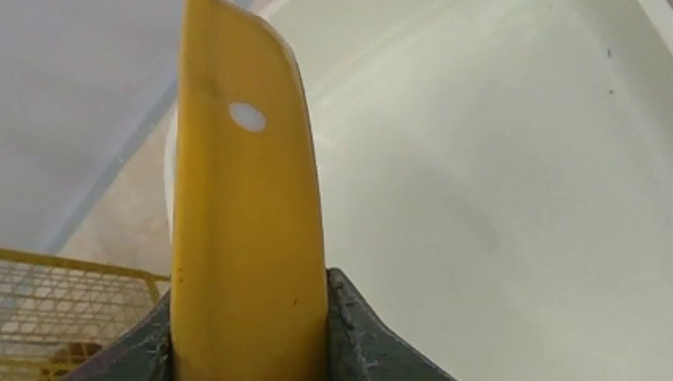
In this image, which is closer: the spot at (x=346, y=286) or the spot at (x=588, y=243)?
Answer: the spot at (x=346, y=286)
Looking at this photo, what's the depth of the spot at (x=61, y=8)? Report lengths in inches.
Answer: approximately 19.4 inches
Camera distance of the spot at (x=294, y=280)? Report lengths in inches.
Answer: approximately 4.3 inches
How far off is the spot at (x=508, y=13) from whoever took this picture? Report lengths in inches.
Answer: approximately 15.2 inches
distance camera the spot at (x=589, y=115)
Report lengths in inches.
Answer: approximately 13.9 inches
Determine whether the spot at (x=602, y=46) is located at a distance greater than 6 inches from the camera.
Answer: yes
